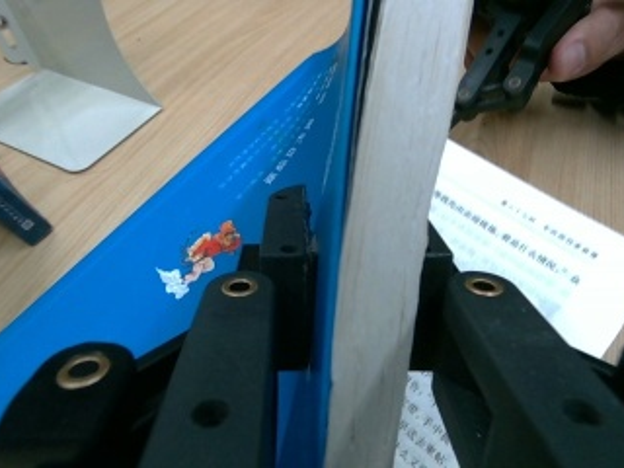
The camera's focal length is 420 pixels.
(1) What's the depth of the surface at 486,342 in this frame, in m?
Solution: 0.063m
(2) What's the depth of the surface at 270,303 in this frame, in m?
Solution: 0.073m
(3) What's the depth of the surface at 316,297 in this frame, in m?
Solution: 0.087m
